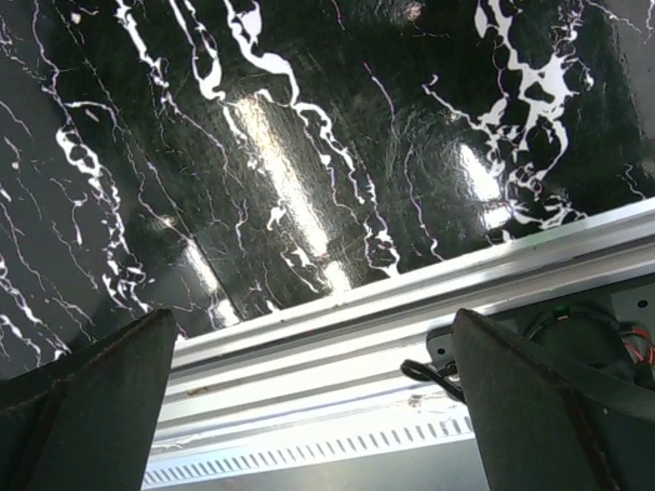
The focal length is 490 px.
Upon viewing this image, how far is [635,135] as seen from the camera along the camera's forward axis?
0.973 ft

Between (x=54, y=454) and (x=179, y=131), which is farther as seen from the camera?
(x=179, y=131)

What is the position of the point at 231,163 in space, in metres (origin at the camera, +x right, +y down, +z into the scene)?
(-0.069, -0.059, 0.354)

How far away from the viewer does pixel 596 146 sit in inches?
11.95

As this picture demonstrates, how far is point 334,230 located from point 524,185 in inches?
5.23

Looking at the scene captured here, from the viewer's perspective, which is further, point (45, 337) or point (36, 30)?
point (45, 337)

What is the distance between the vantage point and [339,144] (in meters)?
0.333

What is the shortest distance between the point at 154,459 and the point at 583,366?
53.5 centimetres

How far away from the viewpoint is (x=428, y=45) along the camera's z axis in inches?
11.66

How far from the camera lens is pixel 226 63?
1.060ft

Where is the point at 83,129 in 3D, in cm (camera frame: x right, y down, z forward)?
(-18.4, -8.7, 36.4)

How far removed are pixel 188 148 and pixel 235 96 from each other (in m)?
0.054

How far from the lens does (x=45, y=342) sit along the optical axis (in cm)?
47.7

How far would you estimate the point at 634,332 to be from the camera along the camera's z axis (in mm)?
343

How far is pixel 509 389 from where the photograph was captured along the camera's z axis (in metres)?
0.107

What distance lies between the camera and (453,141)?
31.8cm

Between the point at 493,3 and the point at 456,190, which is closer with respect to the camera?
the point at 493,3

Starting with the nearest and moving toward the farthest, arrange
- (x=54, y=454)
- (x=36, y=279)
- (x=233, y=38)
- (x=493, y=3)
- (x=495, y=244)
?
(x=54, y=454) < (x=493, y=3) < (x=233, y=38) < (x=495, y=244) < (x=36, y=279)

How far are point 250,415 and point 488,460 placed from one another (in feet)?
1.248

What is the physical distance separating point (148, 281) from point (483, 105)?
0.979 feet

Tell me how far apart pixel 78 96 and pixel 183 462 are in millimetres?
383

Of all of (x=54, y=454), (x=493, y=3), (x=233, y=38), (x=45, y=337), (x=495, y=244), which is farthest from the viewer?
(x=45, y=337)

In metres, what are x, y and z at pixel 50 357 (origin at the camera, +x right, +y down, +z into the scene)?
(-0.282, 0.115, 0.486)
